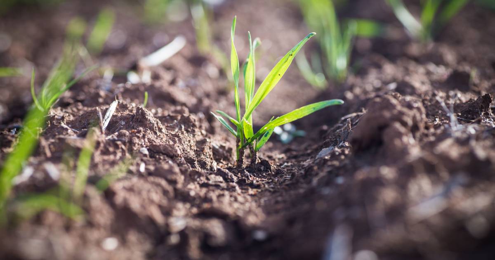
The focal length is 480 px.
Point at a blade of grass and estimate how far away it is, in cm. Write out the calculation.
Pixel: (294, 116)
Endpoints: (246, 142), (340, 99)
Apparent span = √((340 - 246)² + (142 - 99)²) = 103 px
Real span ≈ 5.8 cm
Distance = focal length · real span / apparent span = 480 · 5.8 / 103 = 27.0 cm
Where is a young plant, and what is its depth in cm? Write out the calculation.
Pixel: (257, 97)
Endpoints: (241, 166), (309, 34)
Apparent span = √((309 - 241)² + (166 - 34)²) = 148 px
Real span ≈ 8.5 cm
Distance = focal length · real span / apparent span = 480 · 8.5 / 148 = 27.6 cm
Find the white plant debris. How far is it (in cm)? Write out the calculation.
Pixel: (109, 115)
Endpoints: (102, 131), (116, 100)
Apparent span = √((116 - 102)² + (131 - 100)²) = 34 px
Real span ≈ 2.1 cm
Distance = focal length · real span / apparent span = 480 · 2.1 / 34 = 29.6 cm
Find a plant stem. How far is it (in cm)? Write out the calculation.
Pixel: (239, 153)
Endpoints: (238, 137), (240, 168)
Apparent span = √((240 - 238)² + (168 - 137)²) = 31 px
Real span ≈ 1.9 cm
Distance = focal length · real span / apparent span = 480 · 1.9 / 31 = 29.4 cm
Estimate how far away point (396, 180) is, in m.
0.219
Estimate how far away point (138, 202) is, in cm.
23.3
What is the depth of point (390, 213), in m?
0.209
